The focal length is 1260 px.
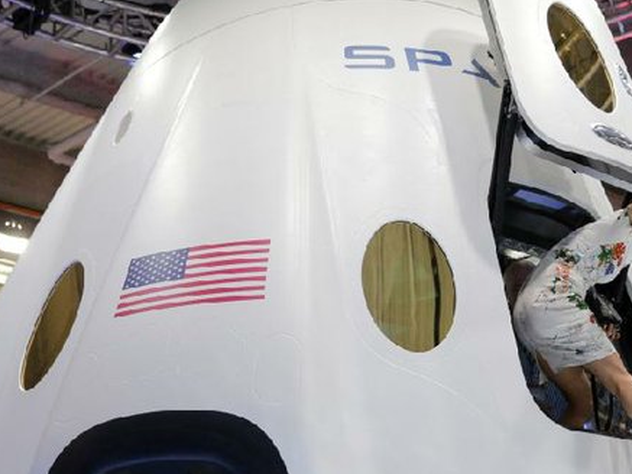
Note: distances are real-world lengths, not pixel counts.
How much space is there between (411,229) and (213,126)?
980 millimetres

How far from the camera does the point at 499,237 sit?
5.14 m

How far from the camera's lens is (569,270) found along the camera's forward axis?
499cm

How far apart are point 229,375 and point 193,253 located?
0.59 m

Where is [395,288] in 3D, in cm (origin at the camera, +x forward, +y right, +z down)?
(469, 30, 19)

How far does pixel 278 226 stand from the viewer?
4.72m

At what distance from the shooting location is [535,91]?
203 inches

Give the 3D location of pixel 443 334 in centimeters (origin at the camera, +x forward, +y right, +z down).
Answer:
(463, 47, 36)

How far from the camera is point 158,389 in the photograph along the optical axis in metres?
4.36

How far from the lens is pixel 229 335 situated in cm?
442

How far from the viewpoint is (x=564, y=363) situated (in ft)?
16.3

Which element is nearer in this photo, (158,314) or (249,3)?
(158,314)

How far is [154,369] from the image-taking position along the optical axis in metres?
4.41

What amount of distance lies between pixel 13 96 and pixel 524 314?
983cm

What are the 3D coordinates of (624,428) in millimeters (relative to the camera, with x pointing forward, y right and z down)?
(5588, 1387, 864)

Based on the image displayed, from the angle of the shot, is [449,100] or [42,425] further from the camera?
[449,100]

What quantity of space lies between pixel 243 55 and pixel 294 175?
92 centimetres

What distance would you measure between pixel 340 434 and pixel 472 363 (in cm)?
65

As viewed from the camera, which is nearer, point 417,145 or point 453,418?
point 453,418

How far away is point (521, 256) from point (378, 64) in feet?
3.50

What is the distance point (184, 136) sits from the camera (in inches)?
209
